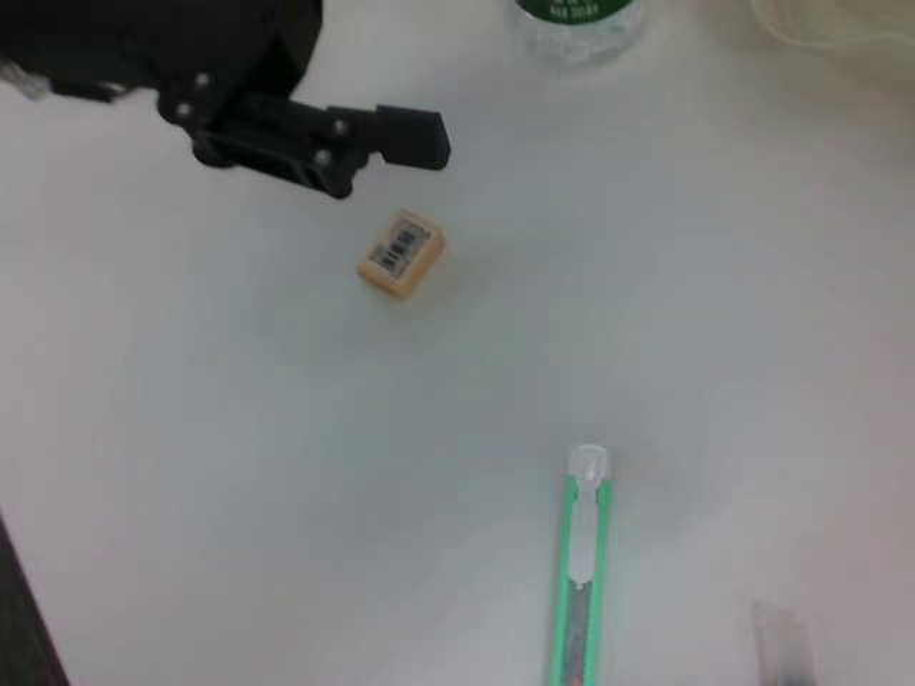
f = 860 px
- I'm trying to tell which is farther from the camera, the eraser located at (398, 256) or the mint-green art knife located at (578, 572).
A) the eraser B) the mint-green art knife
- A) the eraser
- width of the eraser located at (398, 256)? [cm]
- 2.3 cm
- Tell me the distance between the mint-green art knife located at (578, 572) and the eraser located at (398, 256).
A) 13.9 cm B) 23.8 cm
- A) 13.9 cm
- What is the true length of the eraser located at (398, 256), not its size in pixels?
A) 1.6 cm B) 0.8 cm C) 3.4 cm
- C) 3.4 cm
